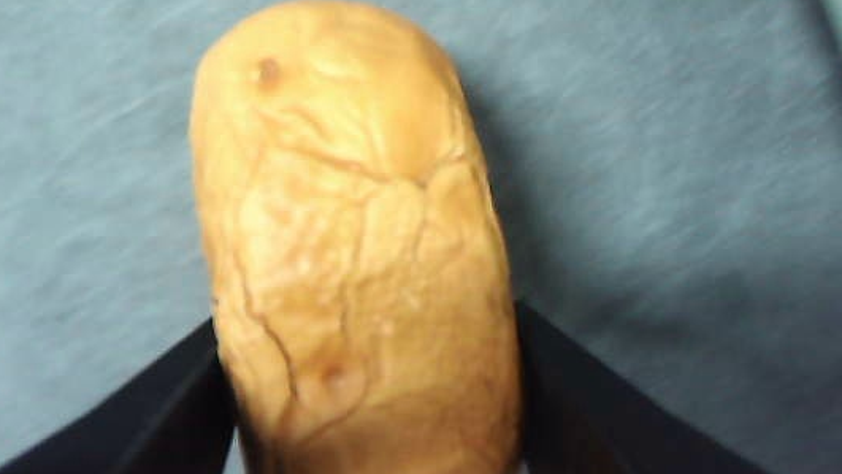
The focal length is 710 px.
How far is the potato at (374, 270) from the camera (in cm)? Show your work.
True span ≈ 4.2 cm
Opposite edges: (211, 295), (506, 251)
Apparent span = √((506 − 211)² + (295 − 251)²) = 298 px
Depth = focal length × true span ÷ apparent span = 710 × 4.2 ÷ 298 = 10.0 cm
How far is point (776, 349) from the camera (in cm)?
14.0
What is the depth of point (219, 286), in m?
0.098
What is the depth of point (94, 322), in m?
0.145
